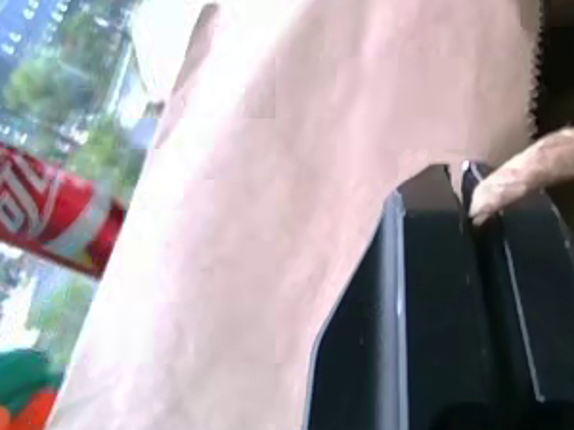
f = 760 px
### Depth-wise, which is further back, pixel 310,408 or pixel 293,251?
pixel 293,251

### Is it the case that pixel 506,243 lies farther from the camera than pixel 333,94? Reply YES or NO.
NO

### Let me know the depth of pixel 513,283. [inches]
roughly 2.7 in

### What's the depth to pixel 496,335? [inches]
roughly 2.7 in

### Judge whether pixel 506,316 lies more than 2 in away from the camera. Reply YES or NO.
YES

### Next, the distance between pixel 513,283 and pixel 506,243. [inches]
roughly 0.2 in

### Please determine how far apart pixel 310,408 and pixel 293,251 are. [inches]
roughly 3.4 in

